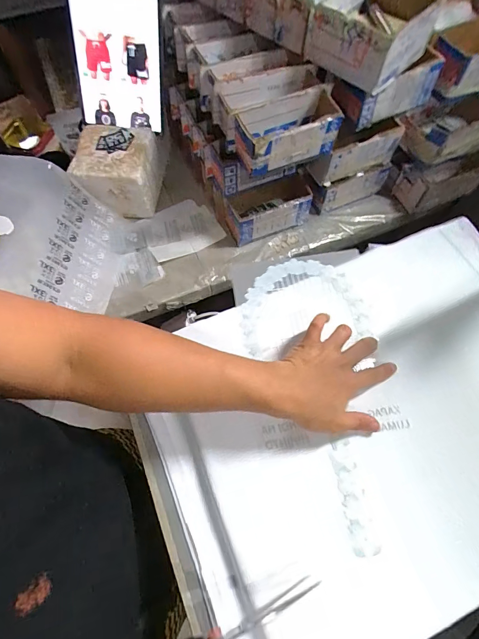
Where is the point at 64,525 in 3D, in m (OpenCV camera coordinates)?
(-0.130, 0.153, 0.259)

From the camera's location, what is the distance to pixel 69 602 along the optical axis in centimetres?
24.3

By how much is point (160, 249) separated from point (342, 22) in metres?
0.45

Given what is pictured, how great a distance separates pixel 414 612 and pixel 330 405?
8.38 inches

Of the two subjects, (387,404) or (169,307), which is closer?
(387,404)

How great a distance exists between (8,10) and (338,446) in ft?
5.60

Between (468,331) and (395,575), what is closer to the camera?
(395,575)

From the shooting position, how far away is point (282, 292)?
50.0cm

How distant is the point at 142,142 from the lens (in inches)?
26.15

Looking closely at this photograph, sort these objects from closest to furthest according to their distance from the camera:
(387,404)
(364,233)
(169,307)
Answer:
(387,404)
(169,307)
(364,233)

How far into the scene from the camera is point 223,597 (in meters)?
0.36

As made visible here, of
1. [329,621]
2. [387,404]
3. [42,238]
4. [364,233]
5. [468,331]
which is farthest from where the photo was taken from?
[364,233]

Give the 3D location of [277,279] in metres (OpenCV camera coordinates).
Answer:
(0.055, -0.059, 0.503)

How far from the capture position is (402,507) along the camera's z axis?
1.244 feet

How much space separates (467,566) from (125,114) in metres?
0.87

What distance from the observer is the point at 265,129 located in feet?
1.86

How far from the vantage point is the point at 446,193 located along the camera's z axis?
696mm

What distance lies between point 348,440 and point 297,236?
1.412 ft

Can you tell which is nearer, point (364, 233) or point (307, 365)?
point (307, 365)

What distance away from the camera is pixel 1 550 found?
203 millimetres

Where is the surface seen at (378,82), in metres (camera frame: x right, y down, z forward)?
(0.208, -0.354, 0.519)

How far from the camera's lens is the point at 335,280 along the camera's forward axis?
0.51 meters

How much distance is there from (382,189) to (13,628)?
2.717 feet
